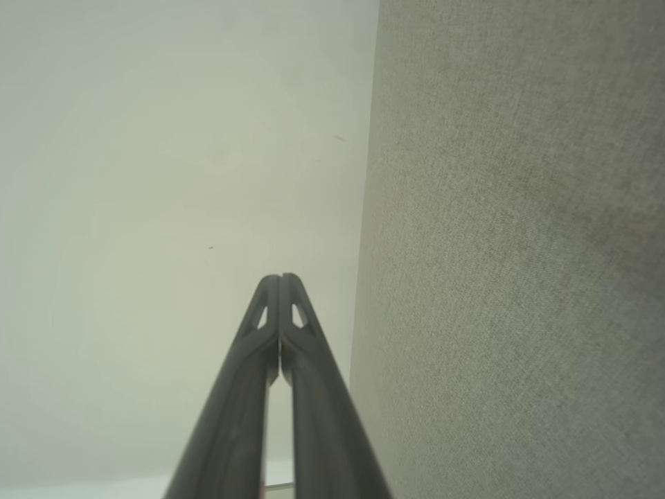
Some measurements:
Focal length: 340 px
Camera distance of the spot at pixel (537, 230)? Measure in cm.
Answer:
That's 16.4 cm.
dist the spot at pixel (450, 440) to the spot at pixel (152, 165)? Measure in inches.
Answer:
About 17.7 in, straight-line.
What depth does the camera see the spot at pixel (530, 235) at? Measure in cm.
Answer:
About 16.8 cm.
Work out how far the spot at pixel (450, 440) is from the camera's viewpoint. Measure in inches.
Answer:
Estimated at 10.0 in.
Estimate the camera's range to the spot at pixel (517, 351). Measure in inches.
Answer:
That's 7.1 in.
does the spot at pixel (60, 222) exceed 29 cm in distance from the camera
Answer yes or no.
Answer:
Yes
